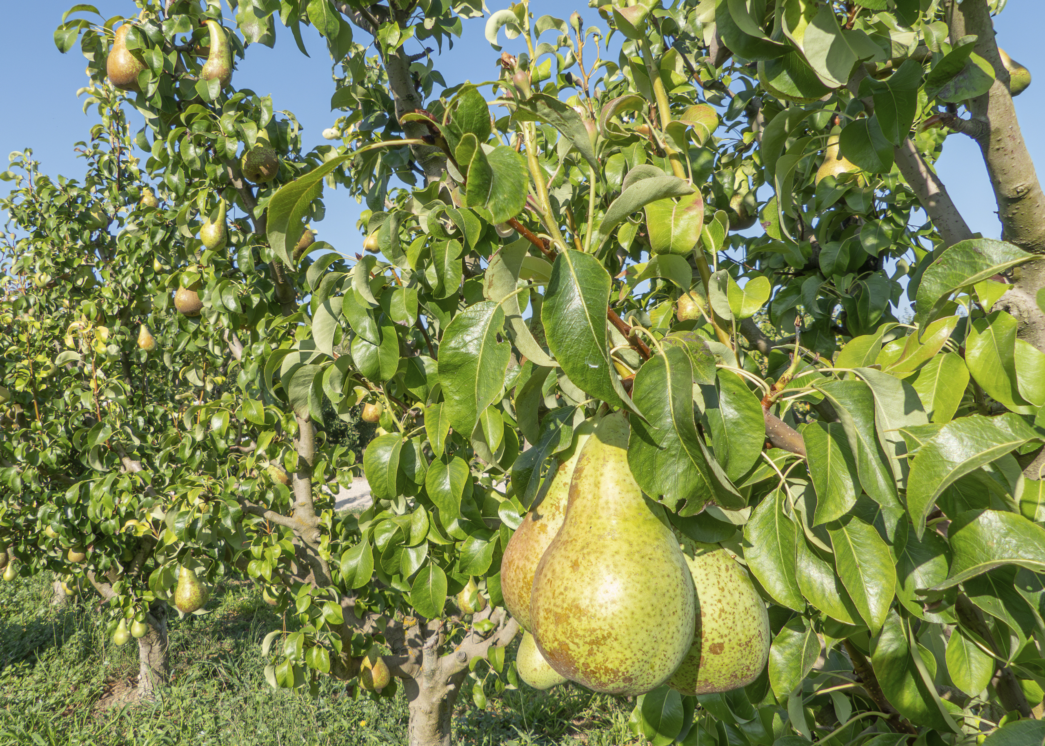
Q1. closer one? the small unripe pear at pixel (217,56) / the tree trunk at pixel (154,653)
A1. Looking at the small unripe pear at pixel (217,56) and the tree trunk at pixel (154,653), what sits nearer the lens is the small unripe pear.

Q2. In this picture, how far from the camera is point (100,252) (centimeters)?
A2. Along the camera's viewing axis, point (100,252) is 210.7 centimetres out.

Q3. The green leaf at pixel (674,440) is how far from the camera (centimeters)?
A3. The camera is separated from the green leaf at pixel (674,440) by 33.4 centimetres.

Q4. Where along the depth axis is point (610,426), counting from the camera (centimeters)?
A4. The z-distance from the camera to point (610,426) is 43.5 centimetres.

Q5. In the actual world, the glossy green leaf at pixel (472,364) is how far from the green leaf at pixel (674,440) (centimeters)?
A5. The real-world distance between the glossy green leaf at pixel (472,364) and the green leaf at pixel (674,440) is approximately 10.0 centimetres.

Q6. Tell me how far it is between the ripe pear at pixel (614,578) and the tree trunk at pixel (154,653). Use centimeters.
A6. The 3D distance between the ripe pear at pixel (614,578) and the tree trunk at pixel (154,653) comes to 225.7 centimetres.

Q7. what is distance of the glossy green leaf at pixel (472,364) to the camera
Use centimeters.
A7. The glossy green leaf at pixel (472,364) sits 35.1 centimetres from the camera.

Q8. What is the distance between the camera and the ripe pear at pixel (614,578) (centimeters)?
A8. The ripe pear at pixel (614,578) appears at a camera distance of 36.1 centimetres.

